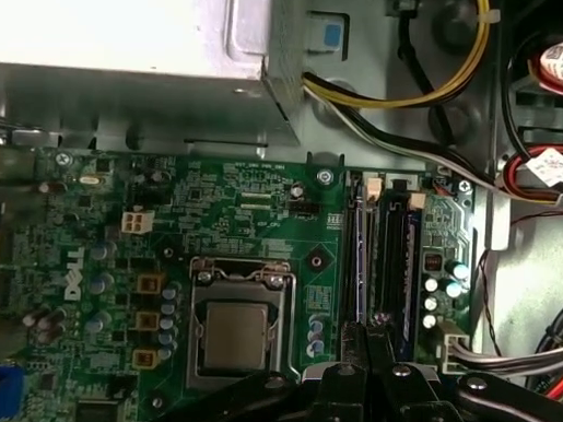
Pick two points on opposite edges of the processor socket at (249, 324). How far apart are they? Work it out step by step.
True size ~ 5.0 cm
Opposite edges: (190, 324), (292, 325)
Apparent size = sqrt((292 - 190)**2 + (325 - 324)**2) = 102 px
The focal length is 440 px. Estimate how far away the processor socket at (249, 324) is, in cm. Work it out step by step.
Distance = focal length * true size / apparent size = 440 * 5.0 / 102 = 21.6 cm
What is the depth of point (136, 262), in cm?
21.7
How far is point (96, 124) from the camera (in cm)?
18.2
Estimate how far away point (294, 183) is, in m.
0.22
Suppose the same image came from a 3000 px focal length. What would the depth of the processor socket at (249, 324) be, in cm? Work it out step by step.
Distance = focal length * true size / apparent size = 3000 * 5.0 / 102 = 147.1 cm
